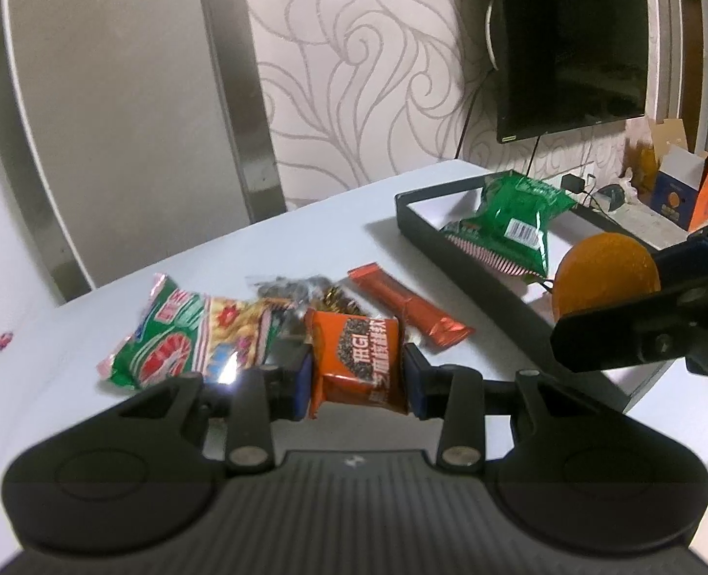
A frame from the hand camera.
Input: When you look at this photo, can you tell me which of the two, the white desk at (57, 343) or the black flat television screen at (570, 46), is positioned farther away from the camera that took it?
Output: the black flat television screen
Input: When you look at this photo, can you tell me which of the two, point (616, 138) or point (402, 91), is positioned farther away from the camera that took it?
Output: point (616, 138)
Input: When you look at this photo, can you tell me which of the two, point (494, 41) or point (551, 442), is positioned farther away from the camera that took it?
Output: point (494, 41)
